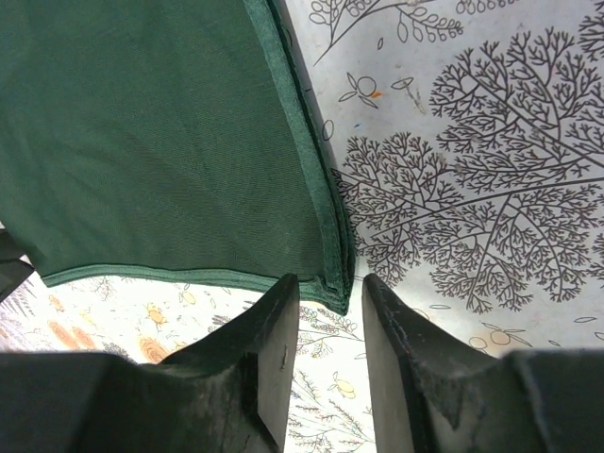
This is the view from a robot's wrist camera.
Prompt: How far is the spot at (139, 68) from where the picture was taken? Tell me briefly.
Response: Looks like 15.7 cm.

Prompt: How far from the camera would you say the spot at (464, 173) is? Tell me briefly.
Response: 11.5 cm.

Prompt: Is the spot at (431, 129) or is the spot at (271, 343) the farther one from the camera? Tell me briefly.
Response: I think the spot at (431, 129).

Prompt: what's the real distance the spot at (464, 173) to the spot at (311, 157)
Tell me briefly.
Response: That's roughly 4.8 cm.

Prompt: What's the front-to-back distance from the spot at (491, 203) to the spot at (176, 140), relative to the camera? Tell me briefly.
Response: Roughly 5.1 cm farther from the camera.

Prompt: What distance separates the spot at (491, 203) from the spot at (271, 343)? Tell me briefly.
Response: Straight line: 7.5 cm.

